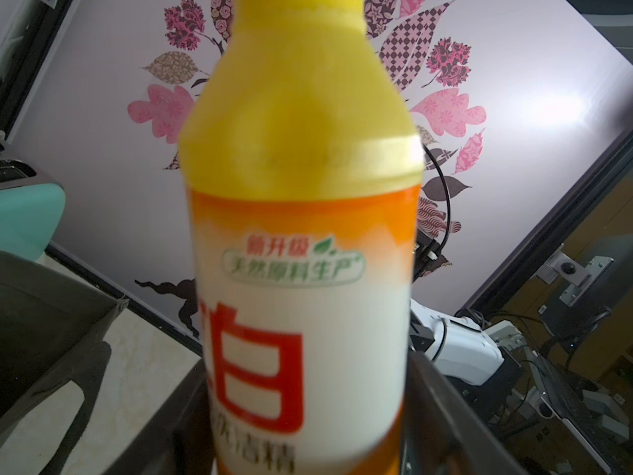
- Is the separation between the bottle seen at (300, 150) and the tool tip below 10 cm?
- yep
